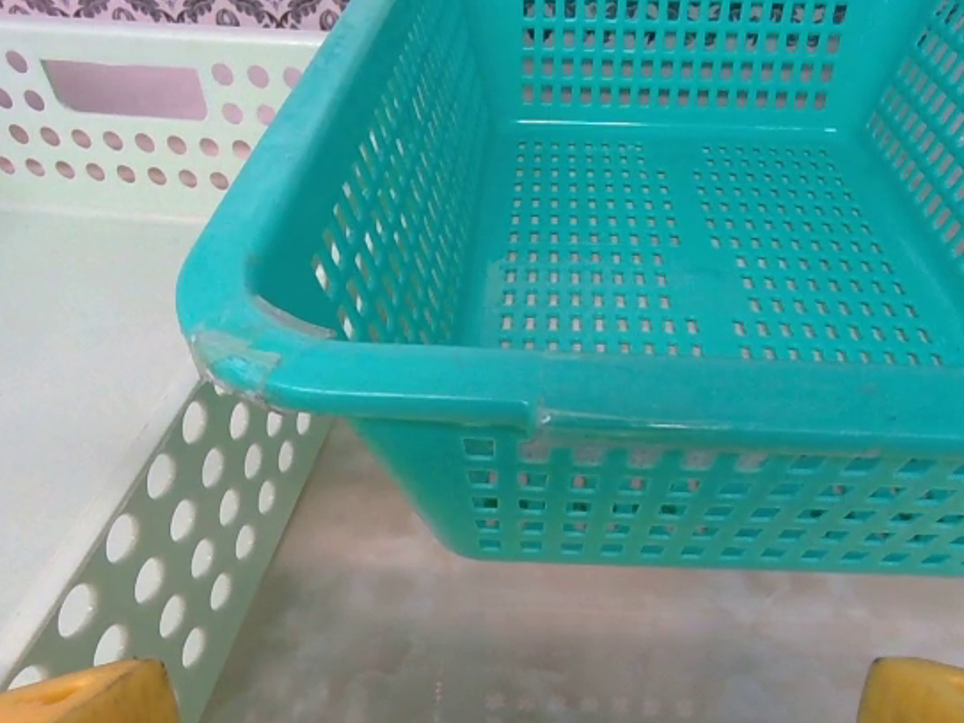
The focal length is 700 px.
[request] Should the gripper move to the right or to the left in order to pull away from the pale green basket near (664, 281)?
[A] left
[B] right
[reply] [A]
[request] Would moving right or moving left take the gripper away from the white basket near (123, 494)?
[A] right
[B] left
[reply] [A]
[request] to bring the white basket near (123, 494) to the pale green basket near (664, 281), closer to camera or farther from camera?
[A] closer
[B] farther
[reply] [B]
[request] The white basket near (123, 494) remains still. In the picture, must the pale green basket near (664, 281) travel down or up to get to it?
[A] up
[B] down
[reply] [B]
